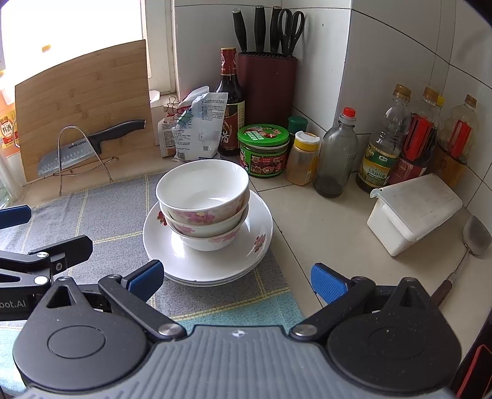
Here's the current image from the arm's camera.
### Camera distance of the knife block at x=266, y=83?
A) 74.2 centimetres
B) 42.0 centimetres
B)

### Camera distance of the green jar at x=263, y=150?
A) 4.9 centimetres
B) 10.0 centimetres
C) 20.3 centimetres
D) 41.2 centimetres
D)

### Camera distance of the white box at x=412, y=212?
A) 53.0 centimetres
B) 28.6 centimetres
B)

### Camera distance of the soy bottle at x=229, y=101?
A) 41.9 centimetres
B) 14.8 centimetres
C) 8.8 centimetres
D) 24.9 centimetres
A)

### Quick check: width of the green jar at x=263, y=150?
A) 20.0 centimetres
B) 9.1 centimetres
B)

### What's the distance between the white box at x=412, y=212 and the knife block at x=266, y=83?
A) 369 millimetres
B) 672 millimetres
A)

